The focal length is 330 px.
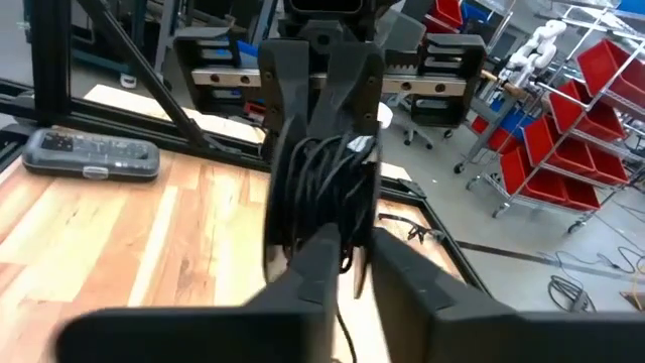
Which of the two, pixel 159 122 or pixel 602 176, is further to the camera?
pixel 602 176

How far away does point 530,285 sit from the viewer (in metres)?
2.223

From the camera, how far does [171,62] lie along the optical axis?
261.7cm

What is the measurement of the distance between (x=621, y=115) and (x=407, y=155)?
1.787m

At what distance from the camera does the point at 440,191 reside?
2930 mm

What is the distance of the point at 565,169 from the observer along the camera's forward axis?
9.192 feet

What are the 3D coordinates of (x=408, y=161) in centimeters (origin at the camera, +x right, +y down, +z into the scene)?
(82.4, -20.8, 319.2)

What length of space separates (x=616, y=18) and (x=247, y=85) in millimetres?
3549

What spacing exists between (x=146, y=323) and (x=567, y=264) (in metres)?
3.487

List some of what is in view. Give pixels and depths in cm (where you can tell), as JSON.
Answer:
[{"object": "coil", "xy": [323, 192], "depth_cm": 11.2}, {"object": "loose strand", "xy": [347, 333]}]

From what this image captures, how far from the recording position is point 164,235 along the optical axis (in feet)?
1.389

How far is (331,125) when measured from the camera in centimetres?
14.3

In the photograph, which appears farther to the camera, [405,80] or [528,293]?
[528,293]

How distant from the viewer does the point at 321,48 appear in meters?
0.178

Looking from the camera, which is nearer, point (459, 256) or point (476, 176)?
point (459, 256)

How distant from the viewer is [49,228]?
0.368 m

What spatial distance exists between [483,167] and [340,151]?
12.428ft

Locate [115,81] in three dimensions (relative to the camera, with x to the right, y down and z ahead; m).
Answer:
(-1.391, -0.678, 2.150)
